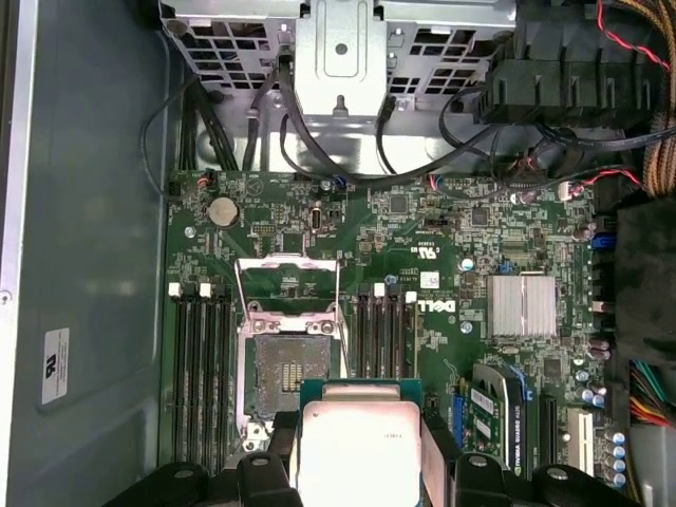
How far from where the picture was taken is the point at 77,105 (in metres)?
0.19

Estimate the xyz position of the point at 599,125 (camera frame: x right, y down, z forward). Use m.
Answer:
(0.160, -0.081, 0.252)

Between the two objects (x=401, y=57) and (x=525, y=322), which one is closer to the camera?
(x=401, y=57)

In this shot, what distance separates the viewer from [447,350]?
11.49 inches

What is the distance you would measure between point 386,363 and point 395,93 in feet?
0.64

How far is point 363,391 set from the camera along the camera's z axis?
0.498 ft

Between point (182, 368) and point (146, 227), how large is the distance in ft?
0.32

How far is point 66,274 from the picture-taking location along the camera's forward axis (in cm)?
18.5

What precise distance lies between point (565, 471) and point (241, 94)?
30.2cm

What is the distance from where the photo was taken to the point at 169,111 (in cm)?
29.4

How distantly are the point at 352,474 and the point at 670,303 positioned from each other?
20.3 centimetres

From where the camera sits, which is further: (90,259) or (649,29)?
(649,29)

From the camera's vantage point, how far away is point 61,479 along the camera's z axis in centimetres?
18.5

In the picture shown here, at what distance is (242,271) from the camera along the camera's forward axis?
0.960ft

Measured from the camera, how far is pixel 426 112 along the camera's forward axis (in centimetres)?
31.6

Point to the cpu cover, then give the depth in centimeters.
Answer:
[286, 261], 29.4 centimeters

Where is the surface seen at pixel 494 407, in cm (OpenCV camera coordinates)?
(8.7, 8.1, 22.7)

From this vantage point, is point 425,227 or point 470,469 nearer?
point 470,469
